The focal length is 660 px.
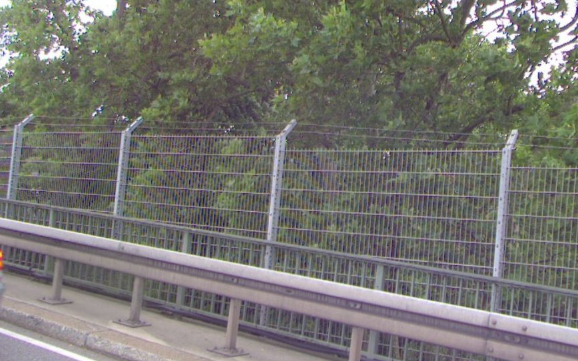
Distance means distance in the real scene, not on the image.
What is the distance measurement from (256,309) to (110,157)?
1469 centimetres

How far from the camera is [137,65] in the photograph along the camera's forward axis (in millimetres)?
12367

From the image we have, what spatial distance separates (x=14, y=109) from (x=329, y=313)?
15.3m

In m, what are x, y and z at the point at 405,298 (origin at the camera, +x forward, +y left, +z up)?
(4.97, -0.91, -0.87)

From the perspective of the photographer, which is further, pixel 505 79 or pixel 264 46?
pixel 264 46

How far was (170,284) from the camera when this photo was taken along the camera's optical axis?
650 cm

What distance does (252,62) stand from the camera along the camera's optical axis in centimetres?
950

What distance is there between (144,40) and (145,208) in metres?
2.91

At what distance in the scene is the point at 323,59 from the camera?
7.40 m

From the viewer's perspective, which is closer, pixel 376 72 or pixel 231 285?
pixel 231 285

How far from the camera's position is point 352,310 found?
528cm

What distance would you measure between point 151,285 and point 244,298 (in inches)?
85.4

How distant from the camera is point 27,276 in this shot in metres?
5.62

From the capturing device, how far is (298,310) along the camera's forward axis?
5.56 meters

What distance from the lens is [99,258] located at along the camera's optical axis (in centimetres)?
715

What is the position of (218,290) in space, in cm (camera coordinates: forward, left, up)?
(611, 63, -98)

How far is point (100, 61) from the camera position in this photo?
1279cm

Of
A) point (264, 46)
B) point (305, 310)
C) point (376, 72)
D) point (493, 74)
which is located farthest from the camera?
point (376, 72)

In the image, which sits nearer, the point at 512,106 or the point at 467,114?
the point at 467,114

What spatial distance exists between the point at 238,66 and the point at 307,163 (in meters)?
3.70

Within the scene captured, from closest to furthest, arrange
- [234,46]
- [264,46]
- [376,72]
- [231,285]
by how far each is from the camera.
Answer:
[231,285], [264,46], [376,72], [234,46]

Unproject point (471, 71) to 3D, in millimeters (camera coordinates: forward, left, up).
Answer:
(6843, -1938, 1102)

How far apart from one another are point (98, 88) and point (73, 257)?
6826 mm
